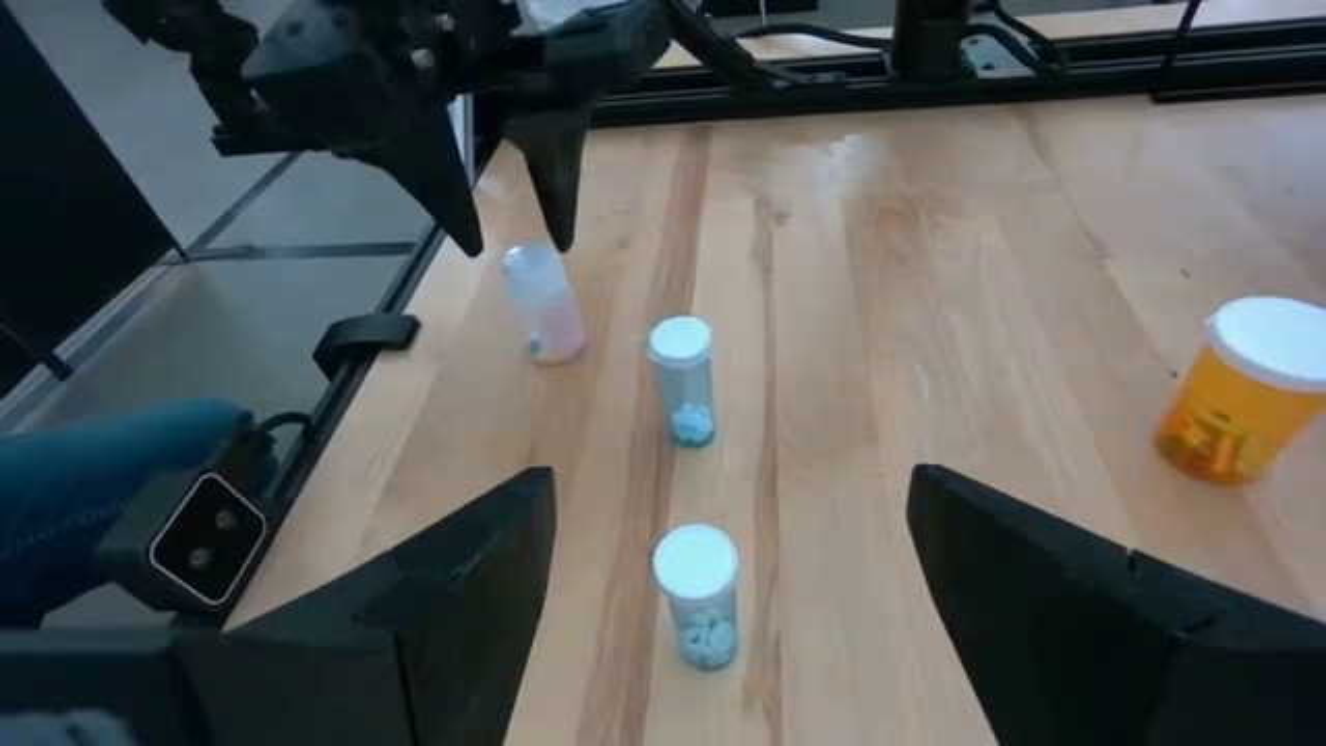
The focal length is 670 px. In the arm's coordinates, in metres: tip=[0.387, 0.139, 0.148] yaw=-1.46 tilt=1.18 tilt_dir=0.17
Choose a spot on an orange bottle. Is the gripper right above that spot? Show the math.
Orange bottle: pixel (1250, 400)
Going straight down, the gripper lands: below the picture
Error right in the picture ≈ 0.190 m
Error up in the picture ≈ 0.106 m
Picture right, in the arm's axes = (cos(yaw), sin(yaw)) = (cos(-1.46), sin(-1.46)) = (0.111, -0.994)
Picture up, in the arm's axes = (-sin(yaw), cos(yaw)) = (0.994, 0.111)
Move = error right * picture right + error up * picture up = 0.190 * (0.111, -0.994) + 0.106 * (0.994, 0.111) = (0.126, -0.177) m
Target = tip + move = (0.387, 0.139) + (0.126, -0.177) = (0.513, -0.038) m
Length of the move = sqrt(0.126^2 + (-0.177)^2) = 0.217 m
Lined up (within 0.02 m)? 0.217 >= 0.02, so no
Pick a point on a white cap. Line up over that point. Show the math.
White cap: pixel (1264, 330)
Going straight down, the gripper lands: below the picture
Error right in the picture ≈ 0.197 m
Error up in the picture ≈ 0.122 m
Picture right, in the arm's axes = (cos(yaw), sin(yaw)) = (cos(-1.46), sin(-1.46)) = (0.111, -0.994)
Picture up, in the arm's axes = (-sin(yaw), cos(yaw)) = (0.994, 0.111)
Move = error right * picture right + error up * picture up = 0.197 * (0.111, -0.994) + 0.122 * (0.994, 0.111) = (0.143, -0.182) m
Target = tip + move = (0.387, 0.139) + (0.143, -0.182) = (0.530, -0.043) m
Length of the move = sqrt(0.143^2 + (-0.182)^2) = 0.231 m
Lined up before the move (within 0.02 m)? 0.231 >= 0.02, so no
